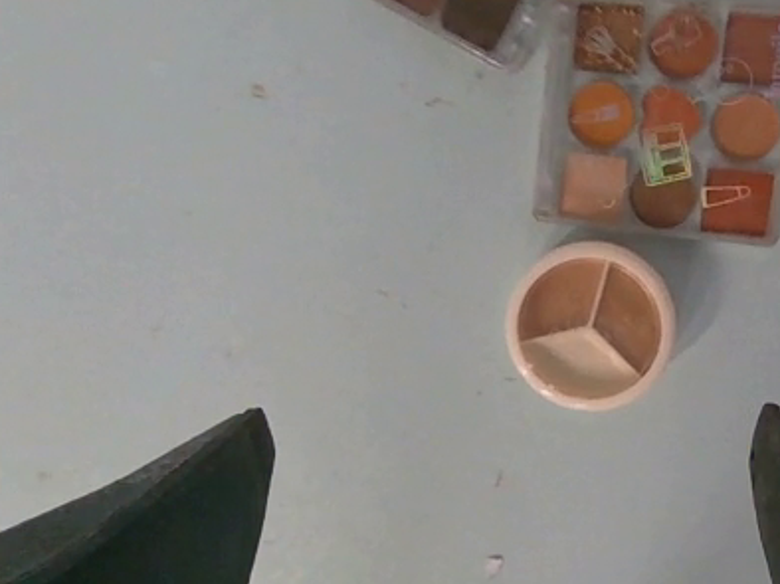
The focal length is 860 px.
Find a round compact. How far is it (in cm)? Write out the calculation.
Location: (592, 319)
Opposite edges: (533, 386), (652, 267)
Size in the image = √((652 − 533)² + (386 − 267)²) = 168 px
Physical size ≈ 4.9 cm
Distance = focal length × physical size ÷ size in the image = 860 × 4.9 ÷ 168 = 25.1 cm
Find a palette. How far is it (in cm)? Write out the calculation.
Location: (674, 72)
Opposite edges: (659, 235), (682, 0)
Size in the image = √((682 − 659)² + (235 − 0)²) = 236 px
Physical size ≈ 6.5 cm
Distance = focal length × physical size ÷ size in the image = 860 × 6.5 ÷ 236 = 23.7 cm
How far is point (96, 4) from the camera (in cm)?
27.2
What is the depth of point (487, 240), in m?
0.263
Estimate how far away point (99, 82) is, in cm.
27.6
